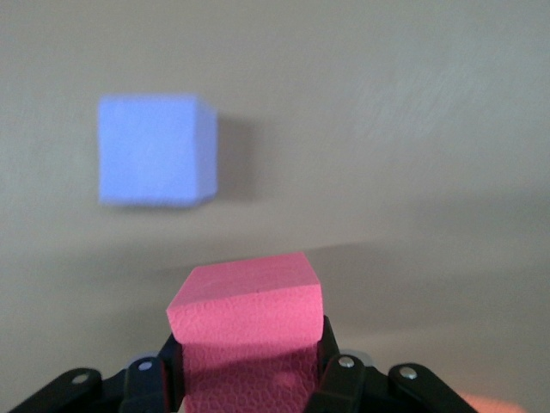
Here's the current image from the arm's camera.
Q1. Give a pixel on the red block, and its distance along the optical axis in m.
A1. x=245, y=310, 0.13 meters

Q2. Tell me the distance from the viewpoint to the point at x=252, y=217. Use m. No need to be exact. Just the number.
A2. 0.26

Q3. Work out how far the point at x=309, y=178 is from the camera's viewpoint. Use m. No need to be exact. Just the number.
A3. 0.25

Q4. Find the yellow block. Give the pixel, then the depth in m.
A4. No yellow block in this image

